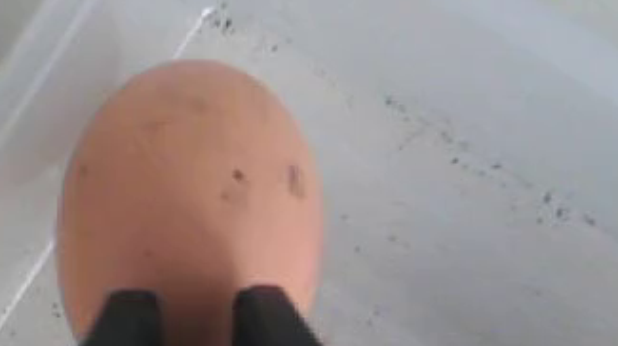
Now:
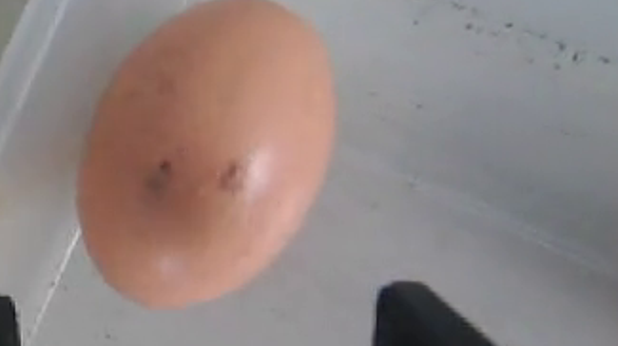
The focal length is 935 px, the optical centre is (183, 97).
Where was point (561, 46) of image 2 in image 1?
[546, 198]
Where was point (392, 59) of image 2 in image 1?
[370, 183]
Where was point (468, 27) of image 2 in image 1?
[454, 163]
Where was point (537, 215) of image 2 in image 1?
out of view
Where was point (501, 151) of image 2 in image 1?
[470, 300]
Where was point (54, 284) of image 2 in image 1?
out of view
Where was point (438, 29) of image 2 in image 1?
[422, 159]
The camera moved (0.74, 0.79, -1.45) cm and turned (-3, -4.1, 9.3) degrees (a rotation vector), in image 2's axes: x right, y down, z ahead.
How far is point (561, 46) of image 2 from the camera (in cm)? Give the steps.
Same point in image 1: (546, 198)
Lens distortion: small
Without the rotation = (546, 198) rotated by (3, 4.1, -9.3) degrees = (632, 84)
Disparity in x = 632 - 561 = 71 px
Pixels from centre = 632 - 183 = 449 px
Depth = (focal length × move right - pixels from centre × move ahead) / disparity = (935 × 0.74 - 449 × (-1.45)) / 71 = (691.9 - (-651.05)) / 71 = 1342.95 / 71 = 18.9 cm
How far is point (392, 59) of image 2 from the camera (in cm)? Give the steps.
Same point in image 1: (370, 183)
Lens distortion: small
Without the rotation = (370, 183) rotated by (3, 4.1, -9.3) degrees = (448, 98)
Disparity in x = 448 - 392 = 56 px
Pixels from centre = 448 - 183 = 265 px
Depth = (focal length × move right - pixels from centre × move ahead) / disparity = (935 × 0.74 - 265 × (-1.45)) / 56 = (691.9 - (-384.25)) / 56 = 1076.15 / 56 = 19.2 cm
